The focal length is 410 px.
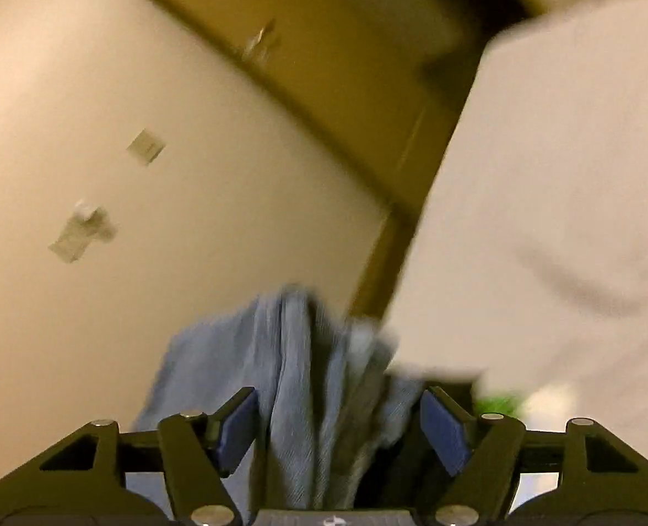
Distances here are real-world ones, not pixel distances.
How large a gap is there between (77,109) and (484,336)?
4.609 feet

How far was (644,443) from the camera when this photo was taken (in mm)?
199

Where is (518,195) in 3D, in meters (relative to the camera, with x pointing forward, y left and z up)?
(0.477, -0.244, 0.090)

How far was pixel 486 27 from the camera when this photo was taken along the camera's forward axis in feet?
8.892

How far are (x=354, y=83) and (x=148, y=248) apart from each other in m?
1.177

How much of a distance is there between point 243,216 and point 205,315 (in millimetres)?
397

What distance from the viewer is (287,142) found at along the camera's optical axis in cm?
168.6

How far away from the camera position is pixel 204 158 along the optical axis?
4.734 feet

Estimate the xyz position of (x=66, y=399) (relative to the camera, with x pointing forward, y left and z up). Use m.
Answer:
(1.027, 0.790, -0.391)

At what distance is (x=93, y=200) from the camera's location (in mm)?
1175

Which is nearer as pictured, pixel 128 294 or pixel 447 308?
pixel 447 308

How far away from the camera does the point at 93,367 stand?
3.614ft

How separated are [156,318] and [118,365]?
0.199 metres

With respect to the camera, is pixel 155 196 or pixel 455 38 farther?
pixel 455 38

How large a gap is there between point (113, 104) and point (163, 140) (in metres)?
0.236

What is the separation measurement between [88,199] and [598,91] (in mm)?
1338

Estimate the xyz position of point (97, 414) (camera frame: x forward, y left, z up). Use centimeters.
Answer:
(107.8, 71.0, -44.9)

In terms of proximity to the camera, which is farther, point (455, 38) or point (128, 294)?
point (455, 38)

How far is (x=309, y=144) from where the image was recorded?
176.3cm

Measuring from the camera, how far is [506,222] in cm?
46.9

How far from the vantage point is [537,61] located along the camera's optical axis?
631 millimetres

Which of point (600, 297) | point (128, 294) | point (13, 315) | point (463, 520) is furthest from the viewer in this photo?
point (128, 294)

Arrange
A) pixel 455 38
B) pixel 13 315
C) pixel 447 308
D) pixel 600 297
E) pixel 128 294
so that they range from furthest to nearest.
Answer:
pixel 455 38, pixel 128 294, pixel 13 315, pixel 447 308, pixel 600 297
